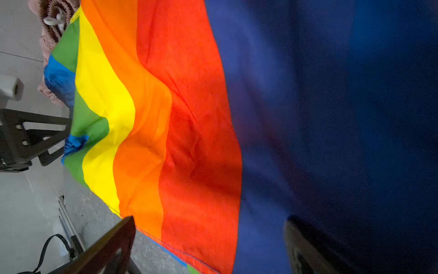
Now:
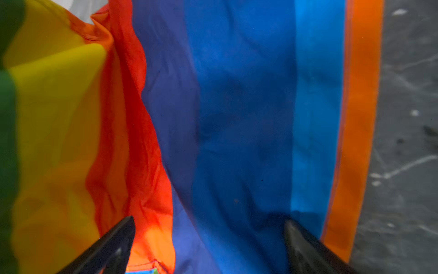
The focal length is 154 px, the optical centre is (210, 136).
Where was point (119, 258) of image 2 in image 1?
on the gripper
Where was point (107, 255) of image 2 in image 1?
on the gripper
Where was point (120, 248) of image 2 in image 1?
on the gripper
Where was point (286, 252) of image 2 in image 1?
moved
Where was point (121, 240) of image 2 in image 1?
on the gripper
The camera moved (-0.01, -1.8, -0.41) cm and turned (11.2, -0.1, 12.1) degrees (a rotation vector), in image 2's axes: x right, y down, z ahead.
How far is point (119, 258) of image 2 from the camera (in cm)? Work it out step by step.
Same point in image 1: it moves with the camera, so can't triangulate
Estimated depth ≈ 7.9 cm
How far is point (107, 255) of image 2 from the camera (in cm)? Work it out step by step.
Same point in image 1: it moves with the camera, so can't triangulate
Estimated depth ≈ 6.7 cm
